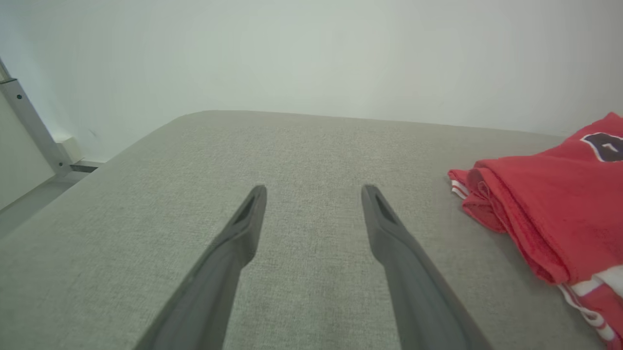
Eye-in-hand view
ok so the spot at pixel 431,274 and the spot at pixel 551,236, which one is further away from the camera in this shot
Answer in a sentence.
The spot at pixel 551,236 sits farther back.

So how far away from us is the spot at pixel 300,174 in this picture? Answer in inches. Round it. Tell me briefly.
About 11 in.

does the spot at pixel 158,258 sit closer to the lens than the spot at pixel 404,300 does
No.

